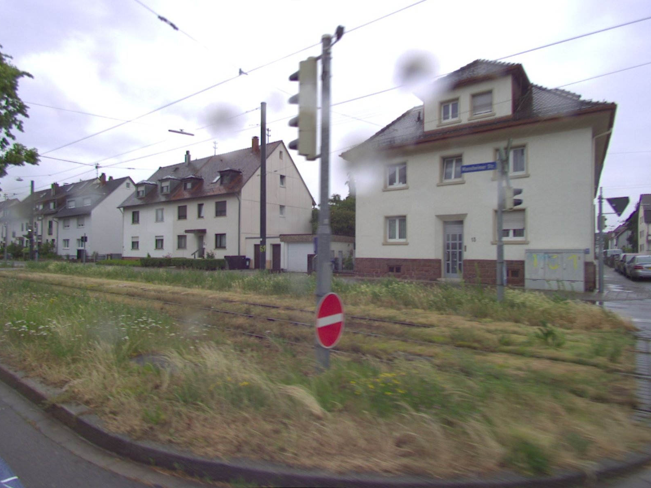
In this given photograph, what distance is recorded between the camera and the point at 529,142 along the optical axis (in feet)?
58.7

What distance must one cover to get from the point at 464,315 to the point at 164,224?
36081mm

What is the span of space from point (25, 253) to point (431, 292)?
207 feet

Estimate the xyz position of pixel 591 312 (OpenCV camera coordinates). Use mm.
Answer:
(5465, 1371, 8776)

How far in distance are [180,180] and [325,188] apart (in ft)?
132

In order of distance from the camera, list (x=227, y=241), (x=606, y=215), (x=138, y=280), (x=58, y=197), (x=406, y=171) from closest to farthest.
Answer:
(x=606, y=215) < (x=138, y=280) < (x=406, y=171) < (x=227, y=241) < (x=58, y=197)

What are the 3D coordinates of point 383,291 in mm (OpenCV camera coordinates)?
(1672, 1357, 12004)

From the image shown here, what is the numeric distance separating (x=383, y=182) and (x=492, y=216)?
19.0 ft

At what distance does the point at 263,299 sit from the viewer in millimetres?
12286

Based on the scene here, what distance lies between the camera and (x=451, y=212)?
19812 mm

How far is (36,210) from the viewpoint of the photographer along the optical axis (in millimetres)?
61912

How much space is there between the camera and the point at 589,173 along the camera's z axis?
16632mm

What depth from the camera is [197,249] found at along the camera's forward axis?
3694 cm

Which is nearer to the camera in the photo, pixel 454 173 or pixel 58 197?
pixel 454 173

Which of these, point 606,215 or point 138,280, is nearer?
point 606,215

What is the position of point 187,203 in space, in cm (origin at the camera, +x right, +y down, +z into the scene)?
(-1310, -369, 3776)

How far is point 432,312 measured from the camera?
9.99 meters

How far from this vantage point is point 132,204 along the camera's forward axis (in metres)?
43.5

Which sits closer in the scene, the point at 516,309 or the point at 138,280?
the point at 516,309

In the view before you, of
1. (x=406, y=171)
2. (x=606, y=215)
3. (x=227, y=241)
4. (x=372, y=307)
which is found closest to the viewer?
(x=372, y=307)

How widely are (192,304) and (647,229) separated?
98859 mm

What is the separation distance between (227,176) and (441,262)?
22.8 meters

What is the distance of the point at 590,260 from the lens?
54.5 feet
